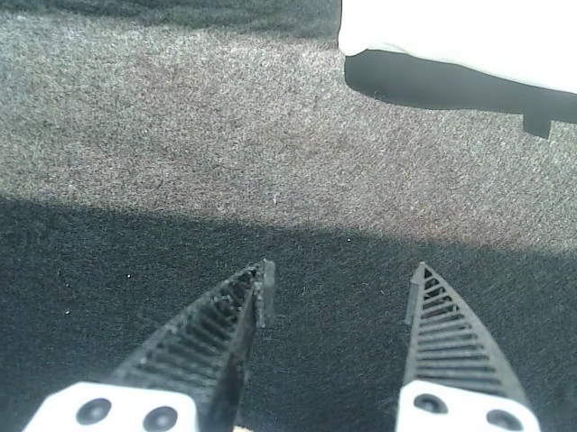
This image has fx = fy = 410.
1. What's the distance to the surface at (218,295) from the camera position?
4.5 in
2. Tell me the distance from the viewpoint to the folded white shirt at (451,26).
6.8 in
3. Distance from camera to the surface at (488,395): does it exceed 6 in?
no
